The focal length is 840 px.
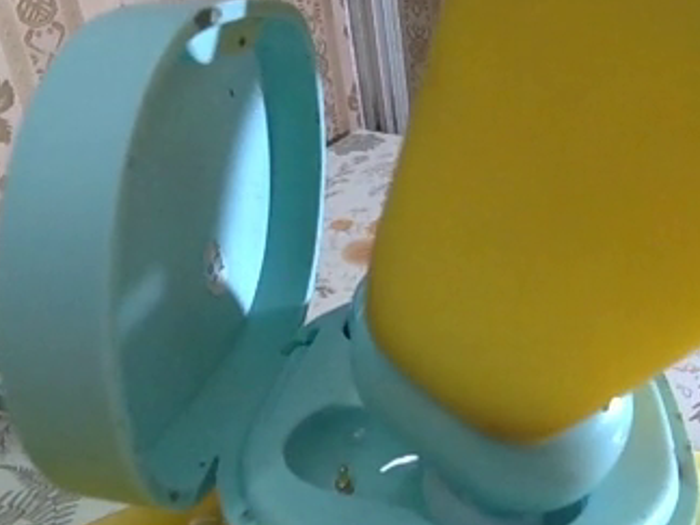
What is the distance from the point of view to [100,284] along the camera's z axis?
0.167 feet

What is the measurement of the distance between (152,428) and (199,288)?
0.052 feet

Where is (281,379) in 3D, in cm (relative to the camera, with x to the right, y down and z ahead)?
(-0.6, 1.0, 7.8)

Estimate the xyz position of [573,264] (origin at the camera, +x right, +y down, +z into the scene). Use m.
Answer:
(0.013, 0.000, 0.048)

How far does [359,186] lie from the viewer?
0.788 meters

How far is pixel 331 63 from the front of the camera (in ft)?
2.903

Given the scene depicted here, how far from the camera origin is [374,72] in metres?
0.905

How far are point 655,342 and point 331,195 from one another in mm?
737

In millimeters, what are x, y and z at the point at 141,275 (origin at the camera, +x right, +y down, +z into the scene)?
(-16, 1, 70)

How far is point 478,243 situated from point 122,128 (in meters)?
0.022

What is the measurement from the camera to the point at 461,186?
0.048 m

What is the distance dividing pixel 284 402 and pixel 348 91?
863mm

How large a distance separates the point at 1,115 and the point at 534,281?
638 mm

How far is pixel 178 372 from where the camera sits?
7.6 centimetres

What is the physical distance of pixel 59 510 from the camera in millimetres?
480

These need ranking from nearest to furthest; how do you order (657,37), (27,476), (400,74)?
(657,37), (27,476), (400,74)

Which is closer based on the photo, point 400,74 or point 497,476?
point 497,476

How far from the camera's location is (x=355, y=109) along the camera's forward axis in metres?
0.930

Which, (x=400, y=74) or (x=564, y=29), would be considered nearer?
(x=564, y=29)

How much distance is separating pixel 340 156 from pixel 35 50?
318 mm

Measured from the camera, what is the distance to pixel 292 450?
0.069 m

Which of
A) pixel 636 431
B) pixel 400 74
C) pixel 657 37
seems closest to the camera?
pixel 657 37

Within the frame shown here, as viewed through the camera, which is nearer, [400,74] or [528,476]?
[528,476]
